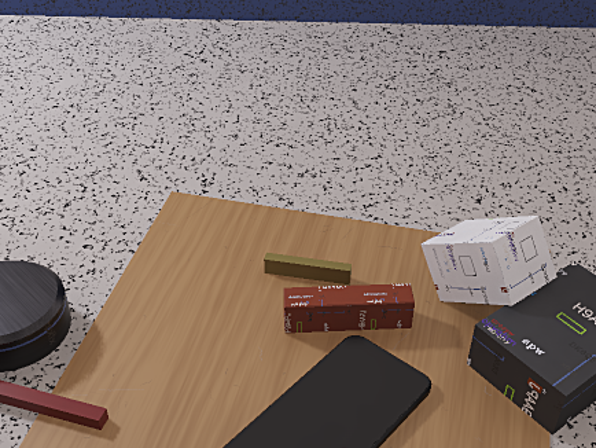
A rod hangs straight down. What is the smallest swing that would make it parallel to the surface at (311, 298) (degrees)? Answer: approximately 88°
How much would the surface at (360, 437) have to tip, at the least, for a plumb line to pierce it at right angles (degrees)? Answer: approximately 0°
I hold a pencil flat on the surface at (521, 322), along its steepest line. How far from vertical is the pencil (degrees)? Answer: approximately 90°
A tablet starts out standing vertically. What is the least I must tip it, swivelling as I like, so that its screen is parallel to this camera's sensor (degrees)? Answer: approximately 39°
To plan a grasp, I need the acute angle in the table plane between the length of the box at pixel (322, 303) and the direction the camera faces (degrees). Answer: approximately 87°
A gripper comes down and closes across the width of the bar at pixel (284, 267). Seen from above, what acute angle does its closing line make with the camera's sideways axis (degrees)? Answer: approximately 79°
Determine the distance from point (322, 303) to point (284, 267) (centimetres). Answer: approximately 6.7 centimeters
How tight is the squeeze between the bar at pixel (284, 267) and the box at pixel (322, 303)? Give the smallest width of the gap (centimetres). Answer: approximately 2.9 centimeters
